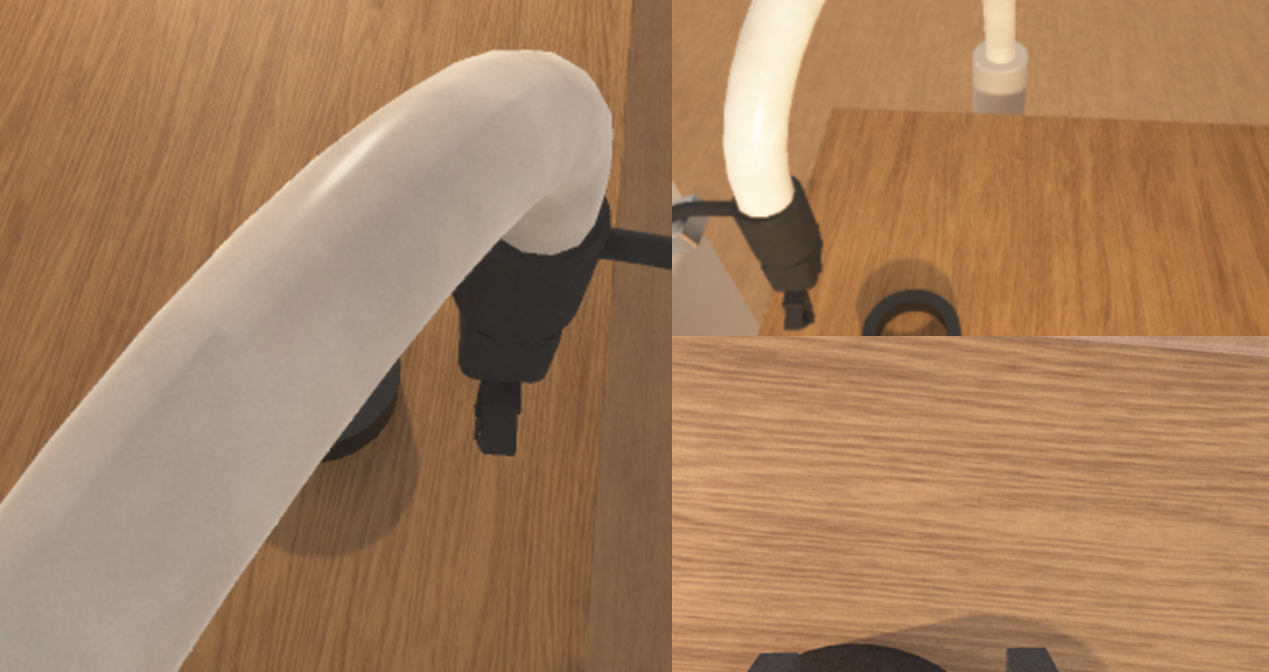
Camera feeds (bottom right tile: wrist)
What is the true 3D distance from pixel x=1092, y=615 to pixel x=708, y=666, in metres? 0.155 metres
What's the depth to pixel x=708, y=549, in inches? 7.2 inches
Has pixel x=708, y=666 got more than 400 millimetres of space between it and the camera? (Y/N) N
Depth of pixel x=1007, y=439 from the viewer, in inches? 6.8 inches
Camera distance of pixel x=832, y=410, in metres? 0.165 metres
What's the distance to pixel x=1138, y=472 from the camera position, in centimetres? 17.9 centimetres
